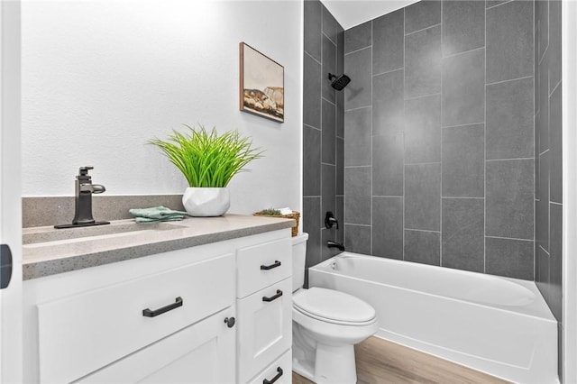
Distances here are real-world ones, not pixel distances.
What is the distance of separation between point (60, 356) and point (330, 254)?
2.31 m

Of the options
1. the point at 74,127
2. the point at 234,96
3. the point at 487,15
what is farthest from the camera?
the point at 487,15

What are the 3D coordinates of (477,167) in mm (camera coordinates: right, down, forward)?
(1543, -203, 2244)

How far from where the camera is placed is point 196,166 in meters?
1.25

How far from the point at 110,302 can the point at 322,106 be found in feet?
7.60

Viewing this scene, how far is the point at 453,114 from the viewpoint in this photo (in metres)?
2.34

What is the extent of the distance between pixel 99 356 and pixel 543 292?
2.40m

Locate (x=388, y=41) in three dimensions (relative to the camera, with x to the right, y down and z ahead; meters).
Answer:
(0.97, -1.47, 2.68)

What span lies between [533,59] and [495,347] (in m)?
2.04

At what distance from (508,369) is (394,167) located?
5.44ft

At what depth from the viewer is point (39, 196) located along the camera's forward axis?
0.90m

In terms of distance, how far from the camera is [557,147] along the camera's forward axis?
145 cm

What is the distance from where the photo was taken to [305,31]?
91.6 inches

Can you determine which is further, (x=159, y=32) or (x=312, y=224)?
(x=312, y=224)

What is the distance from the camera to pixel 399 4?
2555 mm

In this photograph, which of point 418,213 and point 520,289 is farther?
point 418,213

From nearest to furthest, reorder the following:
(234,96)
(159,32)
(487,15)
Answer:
(159,32) → (234,96) → (487,15)

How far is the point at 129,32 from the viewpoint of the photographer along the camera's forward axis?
1149mm

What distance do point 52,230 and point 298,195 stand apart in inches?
64.4

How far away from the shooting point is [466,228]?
2285 millimetres

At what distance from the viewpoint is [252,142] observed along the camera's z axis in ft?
5.98

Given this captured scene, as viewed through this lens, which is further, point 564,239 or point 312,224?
point 312,224

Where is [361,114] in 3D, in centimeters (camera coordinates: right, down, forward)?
(76, -80, 283)
